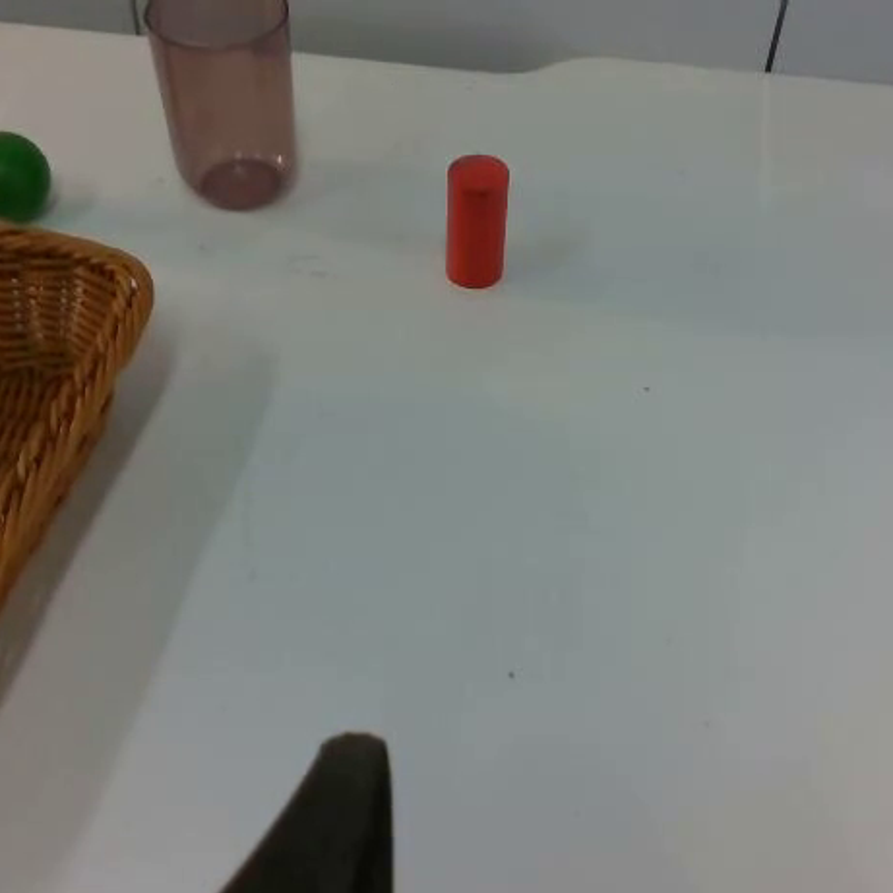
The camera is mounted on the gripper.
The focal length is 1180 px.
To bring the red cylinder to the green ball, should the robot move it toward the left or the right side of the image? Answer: left
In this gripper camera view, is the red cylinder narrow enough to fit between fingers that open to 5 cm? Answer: yes
